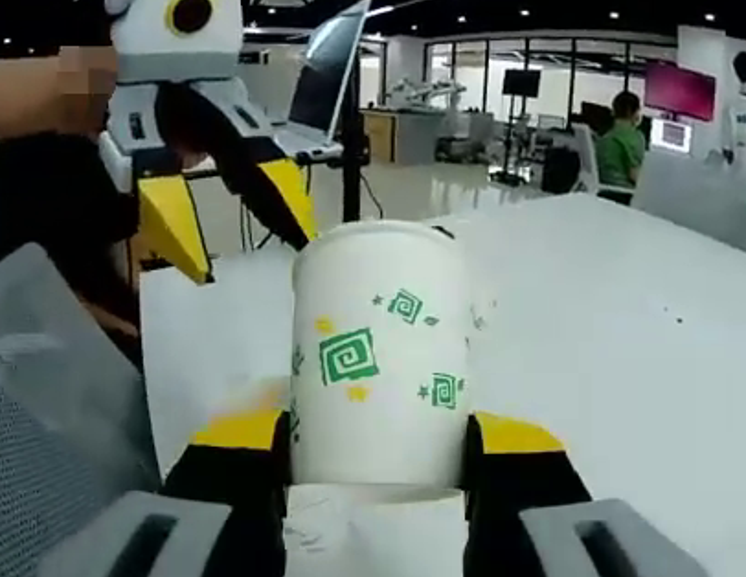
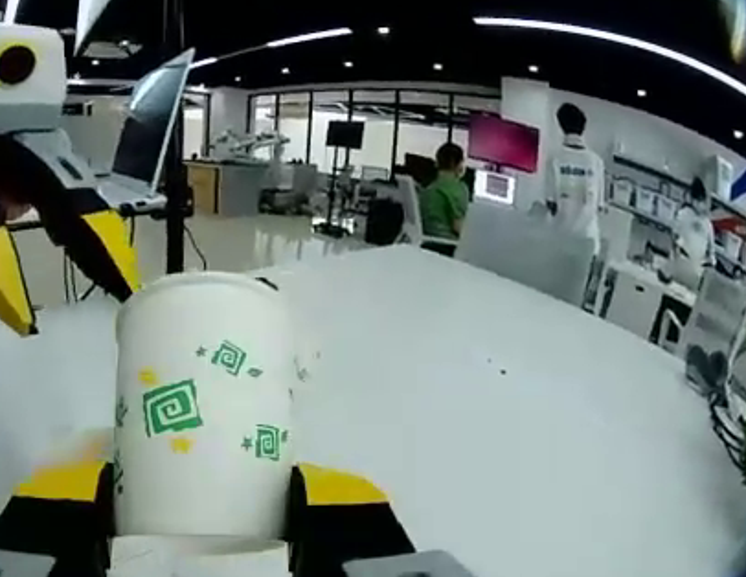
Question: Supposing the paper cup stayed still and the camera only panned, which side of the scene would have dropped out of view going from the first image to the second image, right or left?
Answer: left

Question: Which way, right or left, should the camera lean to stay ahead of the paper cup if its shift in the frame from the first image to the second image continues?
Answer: left

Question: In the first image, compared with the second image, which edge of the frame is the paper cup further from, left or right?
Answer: left

